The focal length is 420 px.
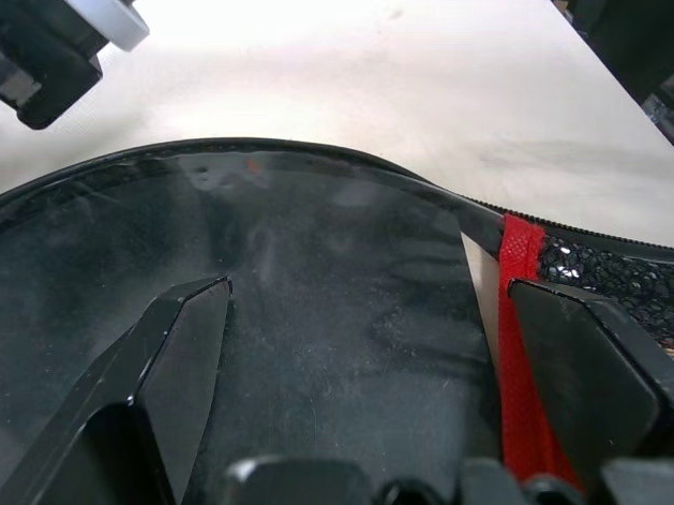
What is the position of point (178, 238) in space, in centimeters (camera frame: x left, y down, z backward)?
(4.5, -0.4, -11.9)

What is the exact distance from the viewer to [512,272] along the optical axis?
107 mm

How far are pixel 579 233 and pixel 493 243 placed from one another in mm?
30

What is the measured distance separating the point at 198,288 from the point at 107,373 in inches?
1.01

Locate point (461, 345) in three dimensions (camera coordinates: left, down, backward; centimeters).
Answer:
(-3.0, 2.3, -10.3)

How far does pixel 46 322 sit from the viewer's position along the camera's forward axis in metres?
0.099

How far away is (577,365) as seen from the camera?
73 mm

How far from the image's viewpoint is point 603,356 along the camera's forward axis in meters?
0.068

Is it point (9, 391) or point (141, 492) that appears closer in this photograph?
point (141, 492)

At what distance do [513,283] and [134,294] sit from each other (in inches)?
3.60

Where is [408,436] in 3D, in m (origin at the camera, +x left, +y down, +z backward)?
(-0.015, 0.039, -0.089)

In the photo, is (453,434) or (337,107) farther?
(337,107)

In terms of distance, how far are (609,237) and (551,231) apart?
21mm

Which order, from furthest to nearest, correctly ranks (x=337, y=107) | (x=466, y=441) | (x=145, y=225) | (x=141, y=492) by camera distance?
(x=337, y=107), (x=145, y=225), (x=466, y=441), (x=141, y=492)

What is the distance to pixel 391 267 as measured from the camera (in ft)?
0.385

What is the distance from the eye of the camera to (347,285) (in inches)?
4.49

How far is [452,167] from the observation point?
0.528ft

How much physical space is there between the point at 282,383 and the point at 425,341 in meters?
0.036

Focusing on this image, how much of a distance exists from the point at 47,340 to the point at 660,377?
0.389ft

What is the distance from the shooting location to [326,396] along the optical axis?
94 mm

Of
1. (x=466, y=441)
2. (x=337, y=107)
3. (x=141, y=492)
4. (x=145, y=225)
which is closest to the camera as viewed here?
(x=141, y=492)

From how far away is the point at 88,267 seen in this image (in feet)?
0.358
